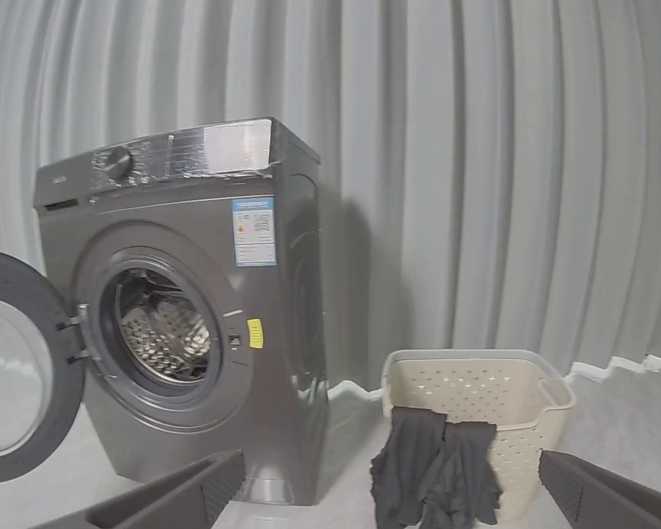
The segment joining point x=328, y=309 and the basket seen at x=507, y=387 has a length of 0.639 m.
In camera coordinates, the hanging clothing seen at x=440, y=475 has a depth of 0.439 m.
Point x=99, y=228 and the hanging clothing seen at x=440, y=475 are 0.780 m apart.
Seen from the camera, the basket seen at x=507, y=387 lies at a depth of 0.677 m.
The distance from the camera to point x=323, y=413 is 0.854 m.
In camera coordinates, point x=485, y=172 has a depth of 0.957 m.
Point x=99, y=228 lies at roughly 0.560 m from the camera.
Of point x=554, y=393 and point x=328, y=309, the one with the larger depth is point x=328, y=309.
